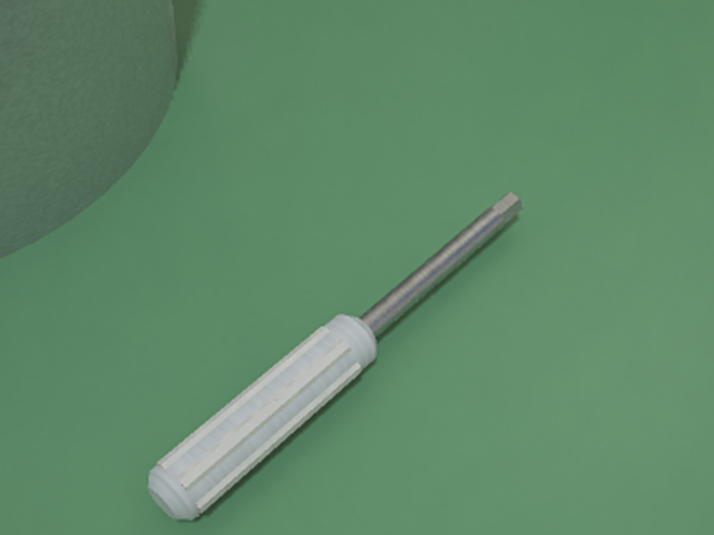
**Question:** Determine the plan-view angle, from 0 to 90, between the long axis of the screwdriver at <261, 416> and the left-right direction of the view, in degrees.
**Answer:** 46 deg

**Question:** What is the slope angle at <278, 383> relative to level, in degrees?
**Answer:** 8 deg

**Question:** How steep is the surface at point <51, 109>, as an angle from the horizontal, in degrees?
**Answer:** 88 deg

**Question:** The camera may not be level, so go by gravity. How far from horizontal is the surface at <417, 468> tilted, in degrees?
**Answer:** 0 deg

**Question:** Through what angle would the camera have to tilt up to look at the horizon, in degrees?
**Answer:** 52 deg

